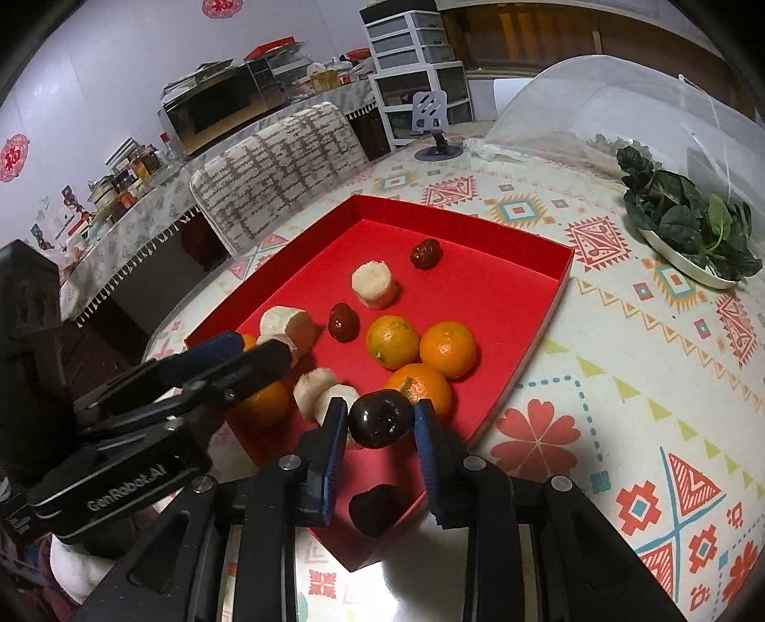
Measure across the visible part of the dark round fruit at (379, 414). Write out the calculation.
Actual size ≈ 2.4 cm
Endpoints: (374, 391), (388, 446)
Apparent size = √((388 − 374)² + (446 − 391)²) = 57 px
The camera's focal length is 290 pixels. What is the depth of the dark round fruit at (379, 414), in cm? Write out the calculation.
Depth = focal length × actual size / apparent size = 290 × 2.4 / 57 = 12.2 cm
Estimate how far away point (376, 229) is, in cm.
29.9
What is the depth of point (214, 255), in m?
1.351
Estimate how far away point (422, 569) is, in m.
0.112
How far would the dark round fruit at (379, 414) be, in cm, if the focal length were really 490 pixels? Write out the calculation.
Depth = focal length × actual size / apparent size = 490 × 2.4 / 57 = 20.6 cm
